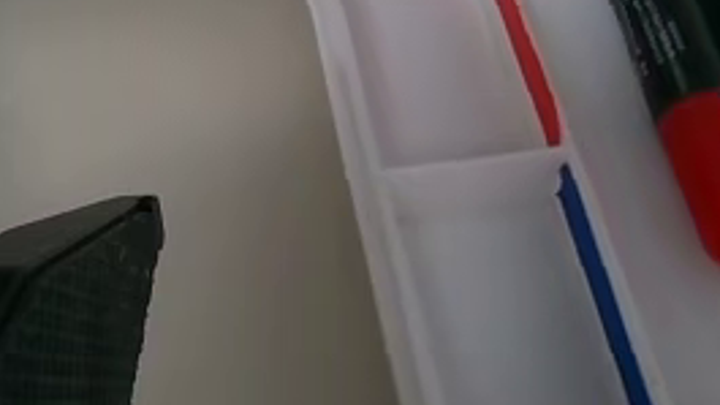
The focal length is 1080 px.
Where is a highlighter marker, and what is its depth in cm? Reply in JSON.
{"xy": [707, 129], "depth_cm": 21.1}
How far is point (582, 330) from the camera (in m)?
0.195
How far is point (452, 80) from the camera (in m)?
0.230
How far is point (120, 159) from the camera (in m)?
0.211
